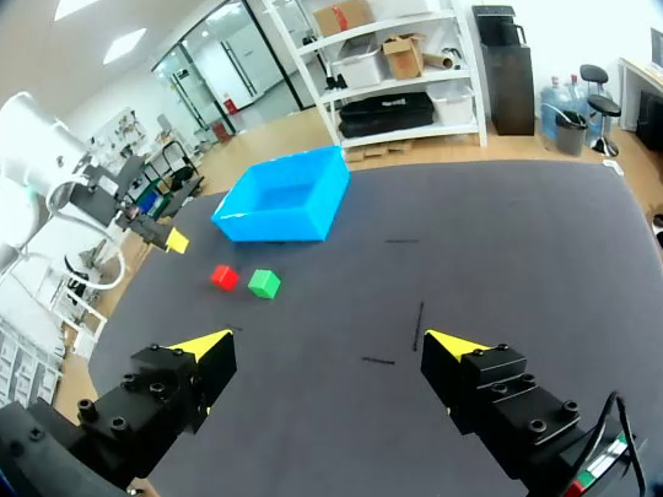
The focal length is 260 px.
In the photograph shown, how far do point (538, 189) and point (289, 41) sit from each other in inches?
70.53

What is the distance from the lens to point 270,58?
9.710 ft

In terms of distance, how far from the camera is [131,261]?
2563 mm

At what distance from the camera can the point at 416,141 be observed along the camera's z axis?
5.865 ft

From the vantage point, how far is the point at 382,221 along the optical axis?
38.2 cm

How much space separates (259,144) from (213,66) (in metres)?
1.881

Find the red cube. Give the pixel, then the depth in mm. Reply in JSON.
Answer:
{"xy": [225, 276], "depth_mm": 405}

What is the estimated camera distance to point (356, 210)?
41.9 centimetres

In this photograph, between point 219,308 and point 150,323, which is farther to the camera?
point 150,323

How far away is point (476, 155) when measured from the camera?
4.735 ft

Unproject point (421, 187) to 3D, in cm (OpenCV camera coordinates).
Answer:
(14.6, -9.9, 39.6)

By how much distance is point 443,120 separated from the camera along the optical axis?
4.931 feet

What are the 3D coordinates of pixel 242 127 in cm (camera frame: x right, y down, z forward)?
(-151.9, -205.5, 388.9)

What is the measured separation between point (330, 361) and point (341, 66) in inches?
66.62

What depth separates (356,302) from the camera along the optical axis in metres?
0.310

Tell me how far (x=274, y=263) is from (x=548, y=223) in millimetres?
416

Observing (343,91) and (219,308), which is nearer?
(219,308)
